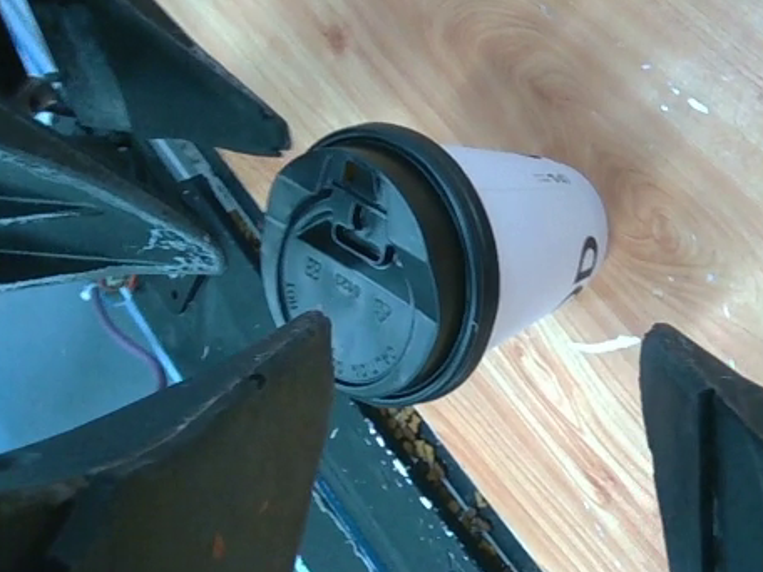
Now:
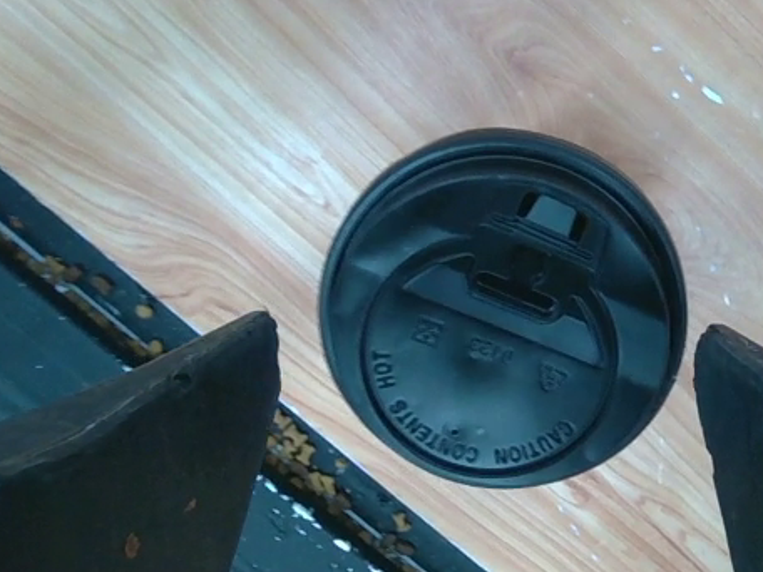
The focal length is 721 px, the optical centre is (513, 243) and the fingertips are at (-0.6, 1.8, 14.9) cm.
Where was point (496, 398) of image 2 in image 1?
[353, 324]
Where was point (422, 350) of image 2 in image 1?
[310, 282]
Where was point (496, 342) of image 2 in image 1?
[350, 278]
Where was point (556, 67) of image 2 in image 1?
[566, 91]
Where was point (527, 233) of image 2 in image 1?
[354, 193]
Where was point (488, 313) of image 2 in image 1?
[345, 256]
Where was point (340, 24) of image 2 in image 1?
[420, 70]
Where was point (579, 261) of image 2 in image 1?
[383, 216]
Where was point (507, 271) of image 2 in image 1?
[352, 224]
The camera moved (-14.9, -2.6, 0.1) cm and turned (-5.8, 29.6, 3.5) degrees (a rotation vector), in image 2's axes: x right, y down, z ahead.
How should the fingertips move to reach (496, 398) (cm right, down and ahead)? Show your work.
Same point in image 1: (353, 324)
Lens distortion: small
Corrected for the turn = (353, 324) rotated by (5.8, -29.6, -3.5) degrees = (-129, 289)
Disparity in x = -129 - 496 = -625 px
Pixels from centre = -129 - 513 = -642 px
Depth = (focal length * move right - pixels from centre * move ahead) / disparity = (721 * (-14.9) - (-642) * 0.1) / (-625) = (-10742.9 - (-64.2)) / (-625) = -10678.7 / (-625) = 17.1 cm
Right of the camera = (x - centre x) * depth / focal length = (496 - 513) * 17.1 / 721 = -0.4 cm
Down from the camera = (y - centre y) * depth / focal length = (398 - 243) * 17.1 / 721 = 3.7 cm
Offset = (right, down, depth) - fingertips = (-0.4, 3.7, 17.1) - (-0.6, 1.8, 14.9) = (0.2, 1.9, 2.2) cm
Is that point where the fingertips would close? no
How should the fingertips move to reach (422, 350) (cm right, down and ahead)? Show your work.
Same point in image 1: (310, 282)
Lens distortion: small
Corrected for the turn = (310, 282) rotated by (5.8, -29.6, -3.5) degrees = (-213, 239)
Disparity in x = -213 - 422 = -635 px
Pixels from centre = -213 - 513 = -726 px
Depth = (focal length * move right - pixels from centre * move ahead) / disparity = (721 * (-14.9) - (-726) * 0.1) / (-635) = (-10742.9 - (-72.6)) / (-635) = -10670.3 / (-635) = 16.8 cm
Right of the camera = (x - centre x) * depth / focal length = (422 - 513) * 16.8 / 721 = -2.1 cm
Down from the camera = (y - centre y) * depth / focal length = (350 - 243) * 16.8 / 721 = 2.5 cm
Offset = (right, down, depth) - fingertips = (-2.1, 2.5, 16.8) - (-0.6, 1.8, 14.9) = (-1.5, 0.7, 1.9) cm
Is that point where the fingertips would close? maybe
